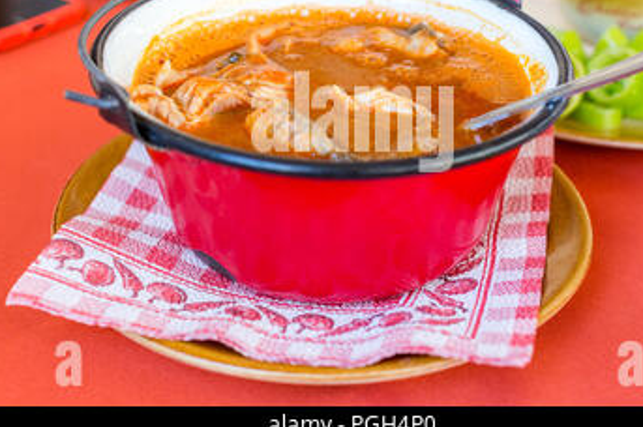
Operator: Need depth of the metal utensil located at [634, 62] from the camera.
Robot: Close to 48 cm.
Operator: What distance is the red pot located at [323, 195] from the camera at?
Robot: Its depth is about 44 cm.
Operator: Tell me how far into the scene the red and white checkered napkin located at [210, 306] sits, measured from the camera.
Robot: Maybe 48 cm.
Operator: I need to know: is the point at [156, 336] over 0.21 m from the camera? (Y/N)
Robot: Y
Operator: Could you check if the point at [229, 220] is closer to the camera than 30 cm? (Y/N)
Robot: N
